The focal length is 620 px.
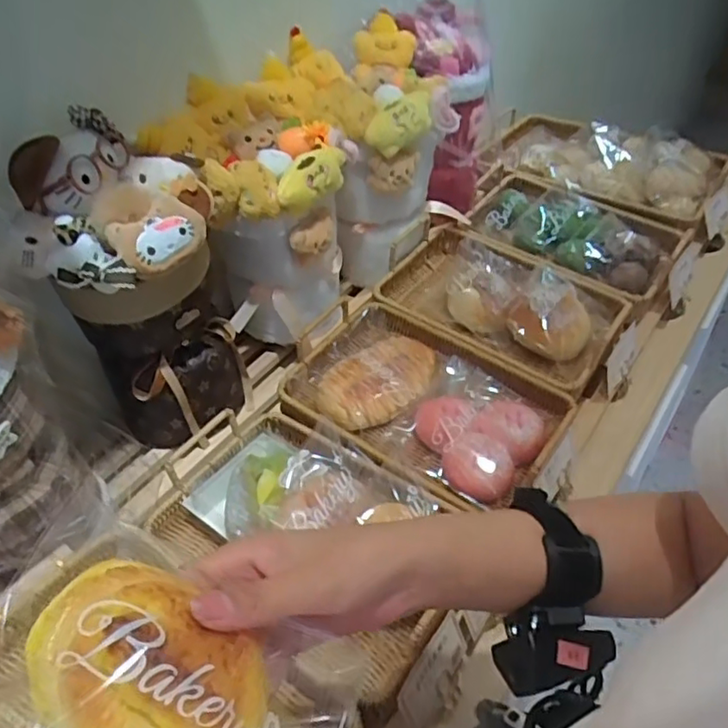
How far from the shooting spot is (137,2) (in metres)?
0.67

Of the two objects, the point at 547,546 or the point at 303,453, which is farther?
the point at 303,453

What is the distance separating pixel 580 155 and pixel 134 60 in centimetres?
75.9

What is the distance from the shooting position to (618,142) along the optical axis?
117.4 cm

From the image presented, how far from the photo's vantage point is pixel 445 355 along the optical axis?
0.76 metres

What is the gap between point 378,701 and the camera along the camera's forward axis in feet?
1.58

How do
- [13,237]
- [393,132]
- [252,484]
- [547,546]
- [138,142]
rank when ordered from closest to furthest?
[547,546] → [13,237] → [252,484] → [138,142] → [393,132]

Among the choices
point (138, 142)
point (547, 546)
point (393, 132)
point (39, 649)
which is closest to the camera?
point (39, 649)

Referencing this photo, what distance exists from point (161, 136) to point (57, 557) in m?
0.45

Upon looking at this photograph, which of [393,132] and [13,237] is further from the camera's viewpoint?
[393,132]

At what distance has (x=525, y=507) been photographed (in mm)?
366

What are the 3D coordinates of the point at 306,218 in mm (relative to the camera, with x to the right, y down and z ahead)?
(-67, -169, 727)

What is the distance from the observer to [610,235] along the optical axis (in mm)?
907

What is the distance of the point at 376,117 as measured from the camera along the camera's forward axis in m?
0.78

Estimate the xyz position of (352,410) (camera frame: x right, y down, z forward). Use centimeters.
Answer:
(-1.2, 5.3, 69.8)

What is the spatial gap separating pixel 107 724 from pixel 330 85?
776 millimetres

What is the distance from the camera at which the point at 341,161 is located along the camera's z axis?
741 mm

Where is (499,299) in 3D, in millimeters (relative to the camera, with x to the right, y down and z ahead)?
(177, -84, 817)

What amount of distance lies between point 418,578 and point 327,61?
75.3 centimetres

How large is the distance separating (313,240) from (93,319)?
0.857 feet

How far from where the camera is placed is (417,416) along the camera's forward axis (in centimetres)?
68.8

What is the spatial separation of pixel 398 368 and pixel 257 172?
0.897 ft

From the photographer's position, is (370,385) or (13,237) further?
(370,385)
